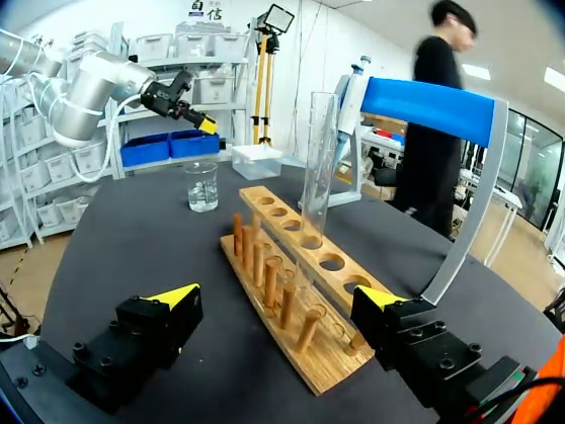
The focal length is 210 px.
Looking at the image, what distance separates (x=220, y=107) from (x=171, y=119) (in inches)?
28.50

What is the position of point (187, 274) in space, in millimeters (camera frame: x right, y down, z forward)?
(-122, 81, 248)

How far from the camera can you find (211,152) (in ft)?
5.405

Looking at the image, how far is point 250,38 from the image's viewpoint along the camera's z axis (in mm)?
1415

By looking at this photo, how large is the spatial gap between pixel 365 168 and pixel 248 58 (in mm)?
2087

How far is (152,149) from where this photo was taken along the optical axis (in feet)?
4.561

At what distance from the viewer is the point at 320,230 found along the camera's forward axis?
0.182m

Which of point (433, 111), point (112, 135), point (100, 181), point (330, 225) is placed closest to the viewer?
point (433, 111)

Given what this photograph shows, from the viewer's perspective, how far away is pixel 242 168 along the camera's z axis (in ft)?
1.840

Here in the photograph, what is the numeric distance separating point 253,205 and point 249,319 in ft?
0.418

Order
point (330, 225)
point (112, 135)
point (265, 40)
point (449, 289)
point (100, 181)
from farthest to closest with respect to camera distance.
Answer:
point (100, 181), point (265, 40), point (112, 135), point (330, 225), point (449, 289)

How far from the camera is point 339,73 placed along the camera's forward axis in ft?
8.307

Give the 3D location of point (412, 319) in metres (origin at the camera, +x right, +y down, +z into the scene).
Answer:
(0.050, 0.041, 0.063)

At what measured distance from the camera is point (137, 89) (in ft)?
1.031

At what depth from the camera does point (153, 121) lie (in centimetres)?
175.6

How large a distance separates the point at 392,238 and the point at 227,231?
29.0 cm

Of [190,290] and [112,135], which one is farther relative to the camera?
[112,135]

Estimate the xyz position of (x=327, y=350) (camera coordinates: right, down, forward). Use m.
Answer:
(0.041, 0.124, 0.159)

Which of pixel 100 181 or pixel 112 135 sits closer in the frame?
pixel 112 135

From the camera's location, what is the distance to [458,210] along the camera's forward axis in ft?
7.798

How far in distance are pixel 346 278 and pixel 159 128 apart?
231.8cm

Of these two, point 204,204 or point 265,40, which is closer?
point 204,204

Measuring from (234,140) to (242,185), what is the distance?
1850 millimetres
